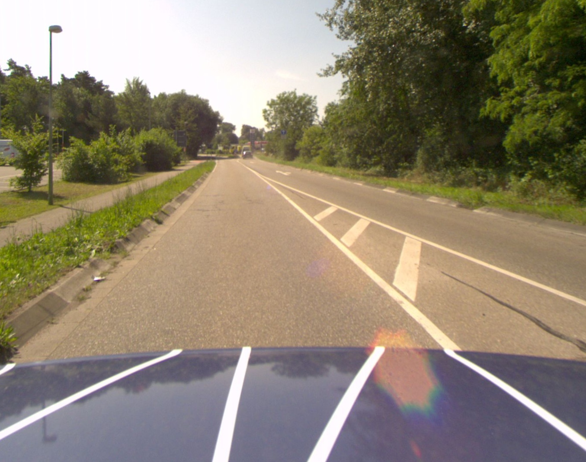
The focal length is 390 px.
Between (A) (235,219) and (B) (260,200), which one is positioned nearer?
(A) (235,219)

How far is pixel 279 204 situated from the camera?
11.9 meters

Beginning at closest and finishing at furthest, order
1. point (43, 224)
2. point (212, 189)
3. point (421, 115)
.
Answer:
point (43, 224) < point (212, 189) < point (421, 115)

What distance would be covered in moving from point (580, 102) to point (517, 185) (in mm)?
3117

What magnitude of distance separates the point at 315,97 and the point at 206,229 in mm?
51576

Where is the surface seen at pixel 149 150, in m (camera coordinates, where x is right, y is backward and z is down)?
(-13.05, -33.67, -7.08)

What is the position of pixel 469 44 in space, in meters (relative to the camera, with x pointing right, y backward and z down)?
(8.80, -19.50, -9.35)

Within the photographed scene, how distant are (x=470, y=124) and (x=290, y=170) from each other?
40.4 feet

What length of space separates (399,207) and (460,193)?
151 inches

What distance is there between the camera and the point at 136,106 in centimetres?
6976

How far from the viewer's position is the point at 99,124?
64.4 metres

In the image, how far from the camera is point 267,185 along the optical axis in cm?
1791

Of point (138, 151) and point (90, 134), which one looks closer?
point (138, 151)

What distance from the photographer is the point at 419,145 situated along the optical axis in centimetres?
2205

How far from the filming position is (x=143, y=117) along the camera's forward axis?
67995mm

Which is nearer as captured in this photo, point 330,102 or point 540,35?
point 540,35

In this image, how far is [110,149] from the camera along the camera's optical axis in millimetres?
22618

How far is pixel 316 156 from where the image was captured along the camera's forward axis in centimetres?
3800

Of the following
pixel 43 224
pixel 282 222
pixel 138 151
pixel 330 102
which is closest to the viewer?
pixel 282 222

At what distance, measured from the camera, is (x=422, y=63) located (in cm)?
1630

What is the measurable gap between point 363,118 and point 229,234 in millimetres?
17071

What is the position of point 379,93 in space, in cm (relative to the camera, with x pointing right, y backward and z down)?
(507, -2312, -820)

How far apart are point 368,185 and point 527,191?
5780 millimetres
